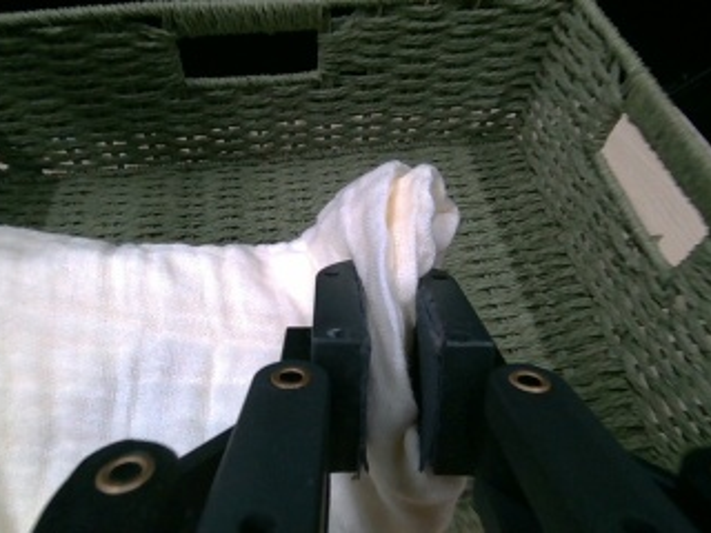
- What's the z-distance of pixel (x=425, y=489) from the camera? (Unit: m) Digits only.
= 0.083
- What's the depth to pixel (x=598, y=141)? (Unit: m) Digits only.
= 0.267
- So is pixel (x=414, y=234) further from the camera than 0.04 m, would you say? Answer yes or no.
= Yes
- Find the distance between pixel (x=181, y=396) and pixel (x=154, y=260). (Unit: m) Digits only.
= 0.026
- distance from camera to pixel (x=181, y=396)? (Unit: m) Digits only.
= 0.081
